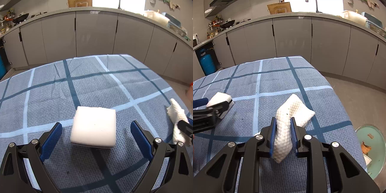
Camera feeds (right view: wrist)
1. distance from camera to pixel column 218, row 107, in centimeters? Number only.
11.9
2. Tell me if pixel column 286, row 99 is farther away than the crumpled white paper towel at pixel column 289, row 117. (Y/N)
Y
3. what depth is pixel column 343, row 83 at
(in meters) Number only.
1.016
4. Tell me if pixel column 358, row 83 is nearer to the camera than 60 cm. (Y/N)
N
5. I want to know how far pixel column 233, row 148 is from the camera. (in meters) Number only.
0.053
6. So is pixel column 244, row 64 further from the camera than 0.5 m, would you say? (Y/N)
N
